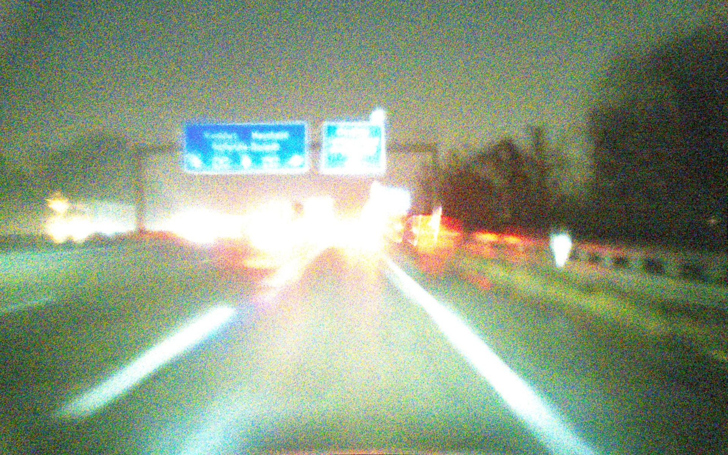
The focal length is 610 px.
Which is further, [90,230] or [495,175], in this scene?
[90,230]

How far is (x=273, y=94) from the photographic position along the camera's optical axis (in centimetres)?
4537

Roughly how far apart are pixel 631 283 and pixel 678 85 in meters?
9.07

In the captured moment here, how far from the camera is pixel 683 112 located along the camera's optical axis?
19510mm

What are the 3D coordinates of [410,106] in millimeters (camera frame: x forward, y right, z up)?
(45778, 3057, 8333)

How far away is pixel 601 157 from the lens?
20.3 metres

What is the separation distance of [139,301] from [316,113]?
35243mm

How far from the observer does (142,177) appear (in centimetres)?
4474

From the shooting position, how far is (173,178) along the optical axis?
1784 inches

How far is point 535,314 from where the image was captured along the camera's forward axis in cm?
1109

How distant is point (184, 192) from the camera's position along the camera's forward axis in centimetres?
4573

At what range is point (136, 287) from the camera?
14887 mm

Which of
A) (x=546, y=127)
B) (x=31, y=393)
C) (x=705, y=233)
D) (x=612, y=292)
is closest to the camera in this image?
(x=31, y=393)

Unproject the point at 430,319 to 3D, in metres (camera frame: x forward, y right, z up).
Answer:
(10.17, 1.00, -1.52)

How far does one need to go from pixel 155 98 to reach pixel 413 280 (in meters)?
33.7

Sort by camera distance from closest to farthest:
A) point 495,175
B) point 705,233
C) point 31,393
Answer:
point 31,393 → point 705,233 → point 495,175

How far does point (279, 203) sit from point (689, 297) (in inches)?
1527

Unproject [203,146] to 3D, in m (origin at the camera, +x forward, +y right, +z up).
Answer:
(45.75, -12.48, 5.50)

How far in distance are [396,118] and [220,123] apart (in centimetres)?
1325

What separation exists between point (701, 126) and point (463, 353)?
575 inches

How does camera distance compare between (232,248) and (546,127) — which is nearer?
(546,127)

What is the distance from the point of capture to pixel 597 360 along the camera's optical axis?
7.11m

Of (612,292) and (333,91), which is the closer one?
(612,292)
